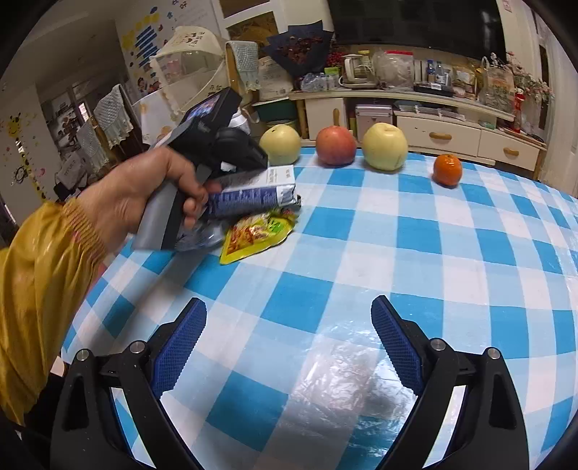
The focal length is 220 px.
Input: Is the blue-and-white checked cloth at 415,235 farther from the camera than the yellow pear at 384,146, or is it the other way around?
Output: The yellow pear.
Input: Are the camera and the flattened carton at 253,195 separated by more than 0.2 meters? True or false?
Output: True.
Input: The cream cabinet at 451,136 or the red apple at 336,145: which one is nearer the camera?
Output: The red apple.
Input: Which lies at a shorter distance from the camera: the spot at 139,320 or the orange at 447,170?
Output: The spot at 139,320.
Input: depth from camera for the yellow snack wrapper at 256,231
Output: 0.254 meters.
